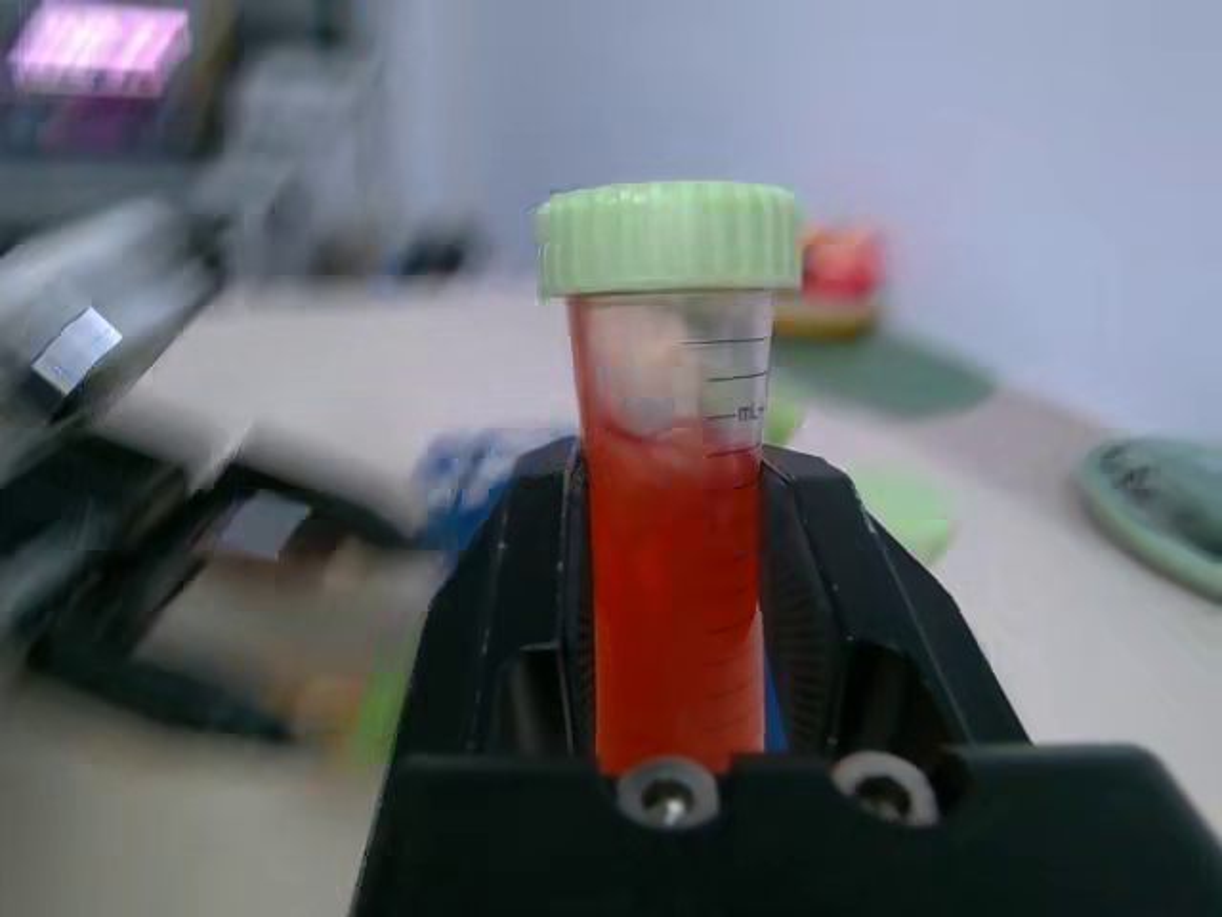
Length of the green cap @ x=663, y=234, in inches? Roughly is fine.
-> 1 inch
In this picture, how far from the camera is the green cap @ x=663, y=234?
A) 6 inches
B) 1 inch
C) 3 inches
D) 2 inches
-> C
Verify: width of the green cap @ x=663, y=234 > 0.9 inches?
A) No
B) Yes
-> A
